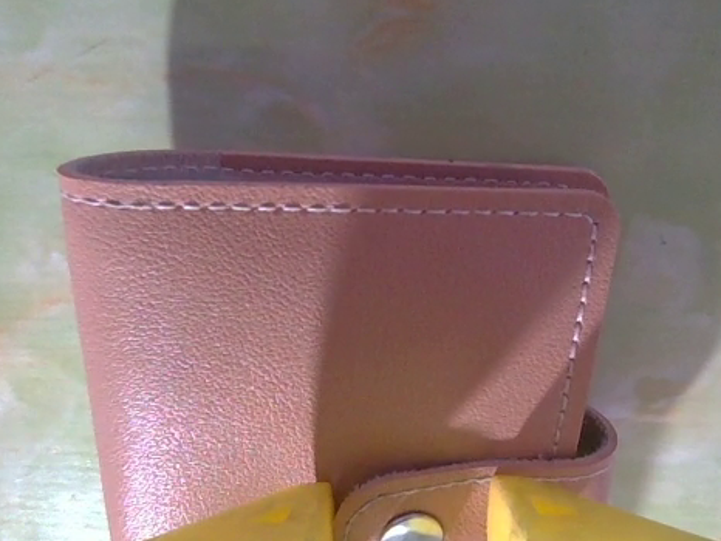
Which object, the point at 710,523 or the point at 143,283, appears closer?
the point at 143,283

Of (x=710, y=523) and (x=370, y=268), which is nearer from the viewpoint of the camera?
(x=370, y=268)

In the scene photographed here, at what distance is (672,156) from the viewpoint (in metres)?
0.089

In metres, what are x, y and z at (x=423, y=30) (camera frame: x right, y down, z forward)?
(0.009, -0.034, 0.085)

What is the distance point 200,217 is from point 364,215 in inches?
0.77

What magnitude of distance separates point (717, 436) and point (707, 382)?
0.039 ft

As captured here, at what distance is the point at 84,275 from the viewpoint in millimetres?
77

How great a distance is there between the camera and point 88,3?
87 millimetres

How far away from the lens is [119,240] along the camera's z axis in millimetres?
74

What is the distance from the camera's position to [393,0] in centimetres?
8.4

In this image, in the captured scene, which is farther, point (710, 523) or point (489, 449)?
point (710, 523)

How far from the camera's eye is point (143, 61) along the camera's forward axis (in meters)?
0.089

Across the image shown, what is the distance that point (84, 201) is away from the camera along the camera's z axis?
7.3 centimetres

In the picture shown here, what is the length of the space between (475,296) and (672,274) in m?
0.039

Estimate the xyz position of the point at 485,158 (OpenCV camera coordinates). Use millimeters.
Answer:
(19, -17, 91)

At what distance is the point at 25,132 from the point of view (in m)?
0.094

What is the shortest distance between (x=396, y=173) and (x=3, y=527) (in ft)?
0.350

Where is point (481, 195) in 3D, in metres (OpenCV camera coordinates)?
(0.015, -0.009, 0.075)

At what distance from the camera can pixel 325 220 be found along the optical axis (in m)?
0.074

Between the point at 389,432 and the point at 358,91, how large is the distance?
4.9 cm

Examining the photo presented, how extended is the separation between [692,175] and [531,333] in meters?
0.037
